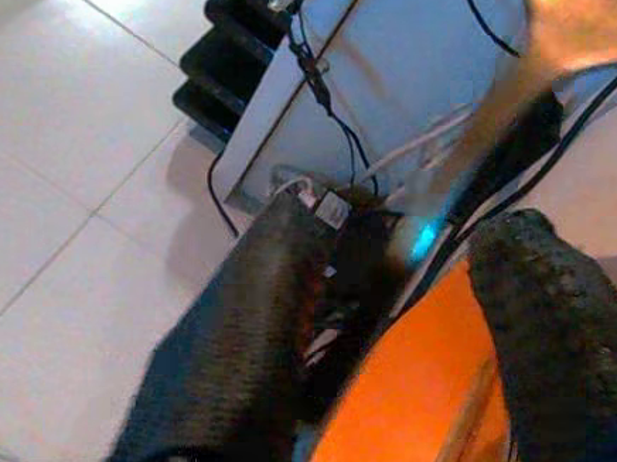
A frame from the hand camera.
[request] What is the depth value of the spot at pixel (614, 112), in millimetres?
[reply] 372
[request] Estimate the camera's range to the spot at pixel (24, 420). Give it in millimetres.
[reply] 684
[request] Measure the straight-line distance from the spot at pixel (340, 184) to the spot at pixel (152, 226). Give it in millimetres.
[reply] 291
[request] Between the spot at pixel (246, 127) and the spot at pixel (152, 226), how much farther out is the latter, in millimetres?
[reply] 119
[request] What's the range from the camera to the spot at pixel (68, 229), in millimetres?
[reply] 778
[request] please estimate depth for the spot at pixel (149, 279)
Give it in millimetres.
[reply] 789
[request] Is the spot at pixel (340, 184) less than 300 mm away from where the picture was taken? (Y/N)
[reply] N.
